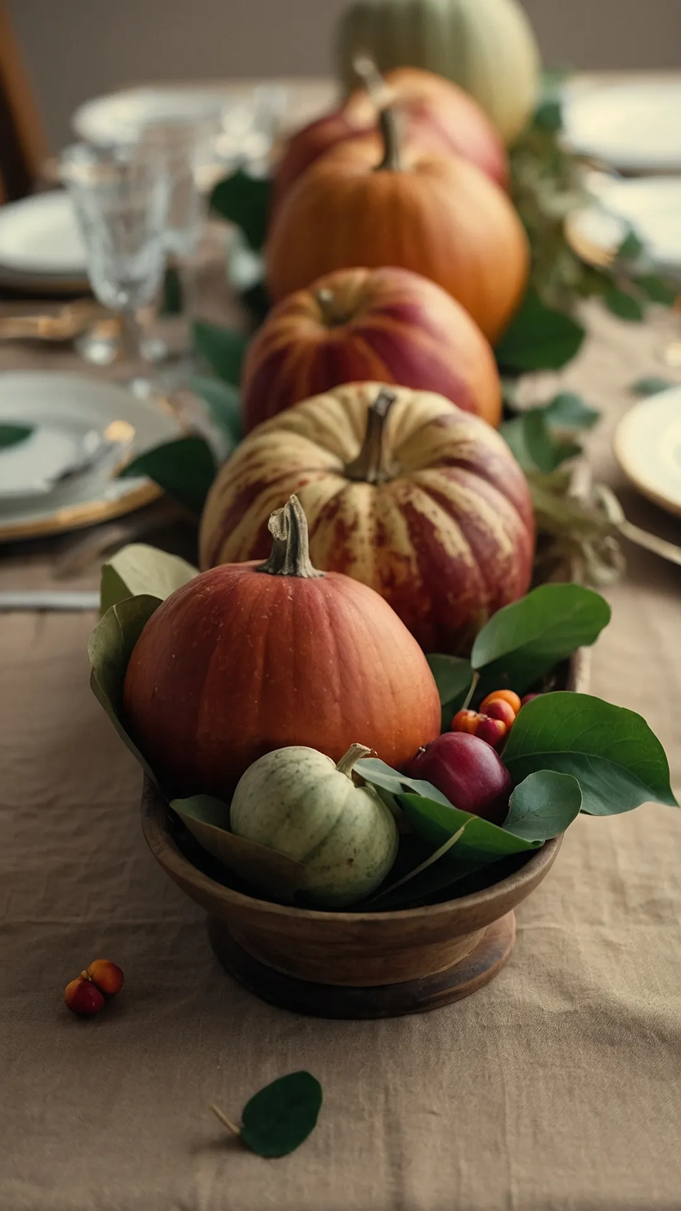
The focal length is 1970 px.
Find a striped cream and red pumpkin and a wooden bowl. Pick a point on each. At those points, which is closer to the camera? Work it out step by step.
Striped cream and red pumpkin: pixel (386, 504), depth ≈ 106.3 cm
Wooden bowl: pixel (353, 940), depth ≈ 88.6 cm
Depths: 88.6 < 106.3
Closer: wooden bowl
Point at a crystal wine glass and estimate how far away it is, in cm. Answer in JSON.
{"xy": [122, 230], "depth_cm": 152.3}
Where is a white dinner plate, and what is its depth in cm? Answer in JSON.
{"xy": [145, 110], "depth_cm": 236.5}
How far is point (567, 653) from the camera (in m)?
1.051
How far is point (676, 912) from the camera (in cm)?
100.0
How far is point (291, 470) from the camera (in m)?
1.085
